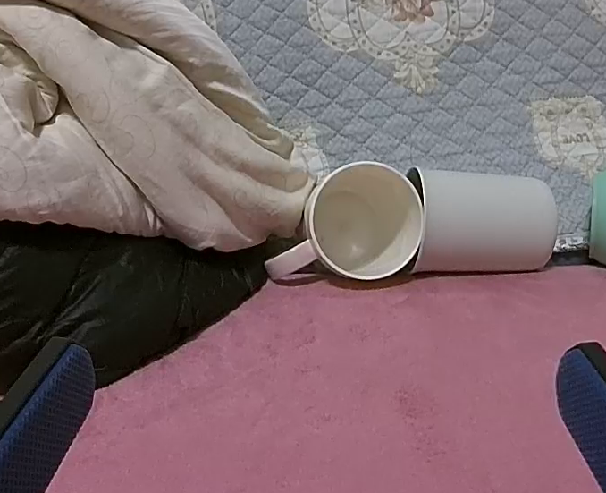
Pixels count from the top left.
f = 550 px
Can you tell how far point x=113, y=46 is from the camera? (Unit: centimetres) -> 31.2 centimetres
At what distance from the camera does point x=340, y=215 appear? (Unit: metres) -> 0.383 metres
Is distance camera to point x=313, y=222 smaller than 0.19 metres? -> No
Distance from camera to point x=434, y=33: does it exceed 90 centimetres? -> No
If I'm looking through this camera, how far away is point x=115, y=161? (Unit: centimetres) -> 31.1 centimetres
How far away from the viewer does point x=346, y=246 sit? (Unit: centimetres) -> 38.8 centimetres
